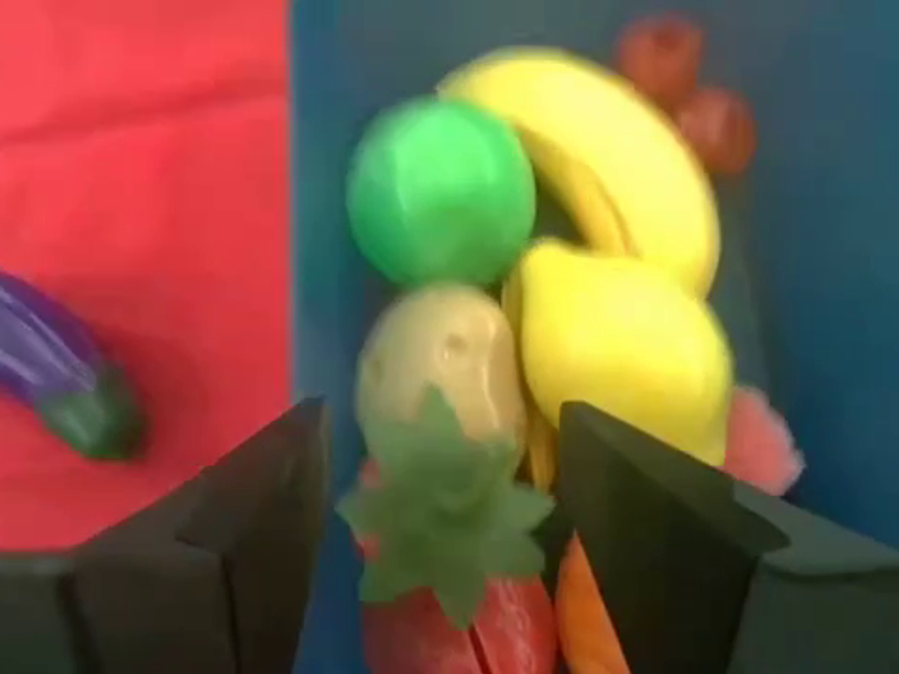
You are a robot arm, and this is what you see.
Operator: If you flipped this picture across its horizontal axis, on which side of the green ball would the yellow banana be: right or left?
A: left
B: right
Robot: B
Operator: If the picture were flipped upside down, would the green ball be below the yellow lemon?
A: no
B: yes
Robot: B
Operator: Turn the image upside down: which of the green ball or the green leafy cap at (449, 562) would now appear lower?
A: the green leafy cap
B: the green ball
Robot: B
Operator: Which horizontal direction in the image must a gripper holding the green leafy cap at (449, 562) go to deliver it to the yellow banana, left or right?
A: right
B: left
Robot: A
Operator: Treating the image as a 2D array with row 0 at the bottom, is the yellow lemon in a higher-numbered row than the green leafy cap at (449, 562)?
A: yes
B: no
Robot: A
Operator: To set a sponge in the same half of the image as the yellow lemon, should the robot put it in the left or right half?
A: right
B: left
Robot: A
